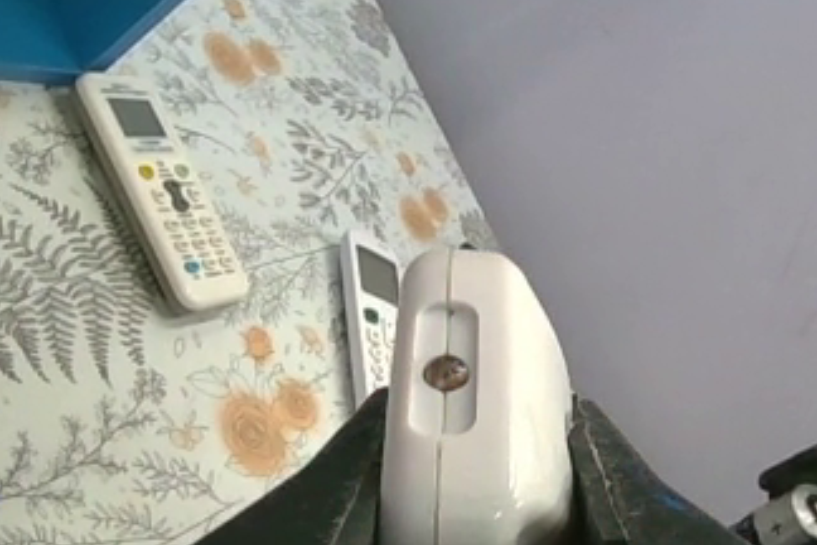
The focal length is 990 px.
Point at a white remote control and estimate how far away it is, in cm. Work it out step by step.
Position in the image: (167, 205)
Endpoints: (105, 76), (215, 306)
Size in pixels = √((215 − 105)² + (306 − 76)²) = 255 px
Actual size ≈ 12.9 cm
Distance = focal length × actual size / size in pixels = 990 × 12.9 / 255 = 50.1 cm
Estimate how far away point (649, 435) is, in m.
0.852
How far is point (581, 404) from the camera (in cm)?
13.7
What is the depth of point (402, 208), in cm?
73.0
